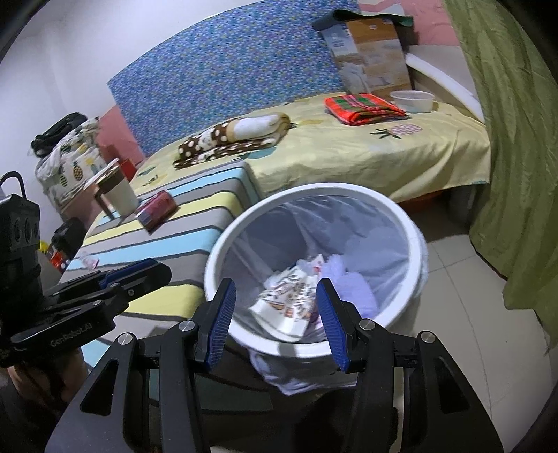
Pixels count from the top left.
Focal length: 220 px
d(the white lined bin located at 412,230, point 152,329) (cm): 31
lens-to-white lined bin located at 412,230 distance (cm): 19
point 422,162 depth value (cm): 49
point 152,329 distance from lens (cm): 20
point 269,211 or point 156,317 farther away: point 269,211
